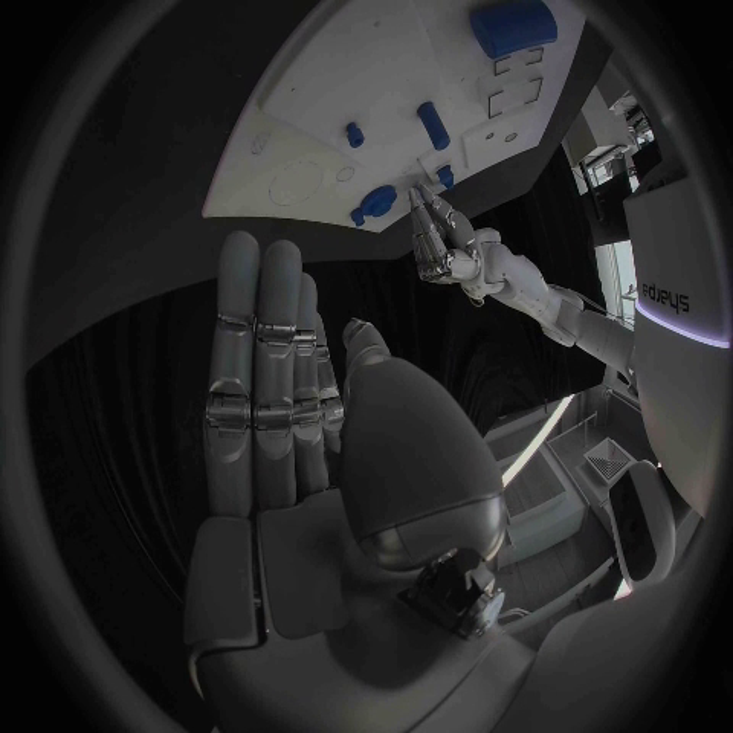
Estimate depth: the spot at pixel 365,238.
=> I'd say 0.469 meters.
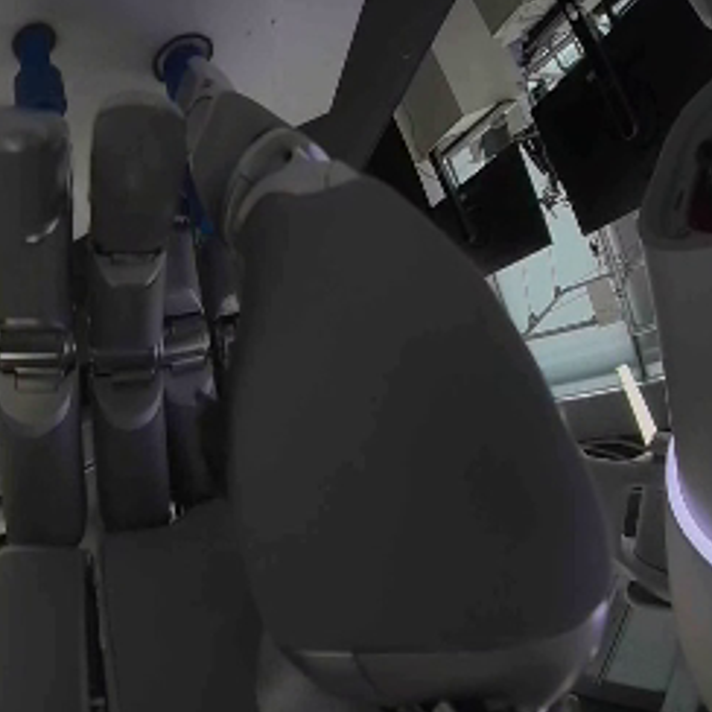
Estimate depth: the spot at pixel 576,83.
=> I'd say 0.868 meters.
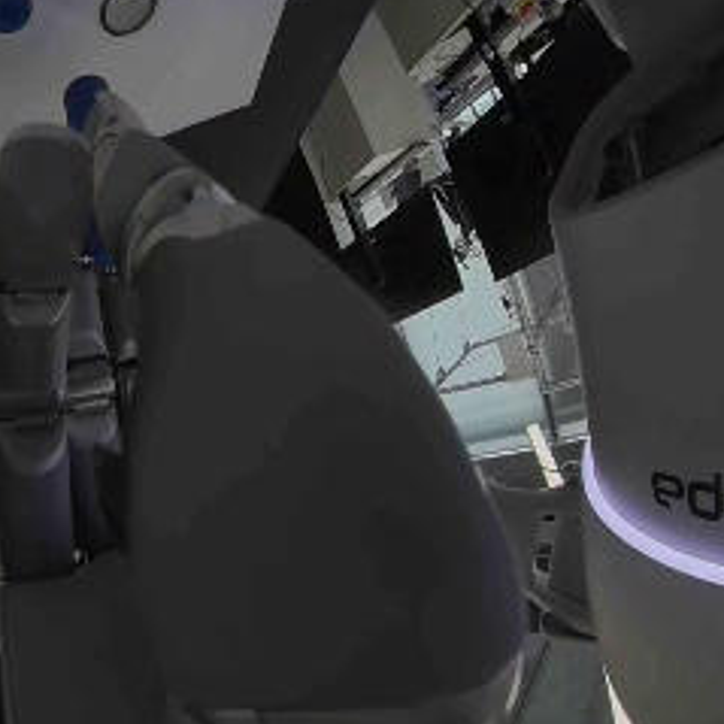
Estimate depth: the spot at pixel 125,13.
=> I'd say 0.105 meters.
